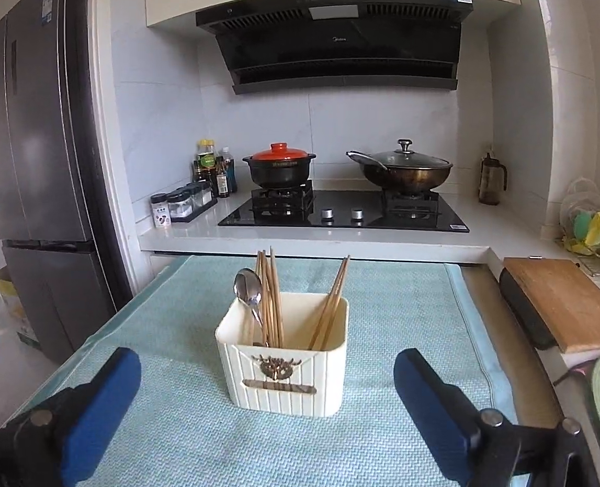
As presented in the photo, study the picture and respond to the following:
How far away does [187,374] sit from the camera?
0.47m

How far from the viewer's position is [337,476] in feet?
1.00

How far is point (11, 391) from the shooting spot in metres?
1.15

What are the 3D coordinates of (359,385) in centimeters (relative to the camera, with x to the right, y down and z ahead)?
(9.4, 21.3, 44.7)

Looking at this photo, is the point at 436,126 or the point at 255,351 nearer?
the point at 255,351

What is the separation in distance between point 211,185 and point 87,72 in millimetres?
668

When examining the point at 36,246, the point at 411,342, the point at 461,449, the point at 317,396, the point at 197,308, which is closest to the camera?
the point at 461,449

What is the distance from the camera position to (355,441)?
0.35 m

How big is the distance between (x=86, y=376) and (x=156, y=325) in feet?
0.62

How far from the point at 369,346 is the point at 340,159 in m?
0.95

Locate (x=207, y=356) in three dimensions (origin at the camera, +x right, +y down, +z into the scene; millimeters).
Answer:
(-158, 196, 518)

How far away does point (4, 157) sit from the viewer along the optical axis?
896 mm

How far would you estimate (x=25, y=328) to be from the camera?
1.41 metres

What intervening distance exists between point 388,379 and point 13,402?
1964mm

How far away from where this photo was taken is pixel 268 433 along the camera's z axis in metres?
0.37

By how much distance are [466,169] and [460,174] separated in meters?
0.04

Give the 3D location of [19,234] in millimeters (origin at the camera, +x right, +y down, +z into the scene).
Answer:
(-1256, -55, 1039)

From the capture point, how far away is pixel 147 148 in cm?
96.6

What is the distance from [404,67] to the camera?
3.356 feet

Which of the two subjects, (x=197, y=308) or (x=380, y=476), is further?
(x=197, y=308)

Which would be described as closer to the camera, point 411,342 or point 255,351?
point 255,351

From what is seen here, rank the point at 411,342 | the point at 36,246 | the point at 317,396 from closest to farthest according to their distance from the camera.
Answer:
the point at 317,396 < the point at 411,342 < the point at 36,246

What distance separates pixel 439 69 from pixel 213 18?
818 mm
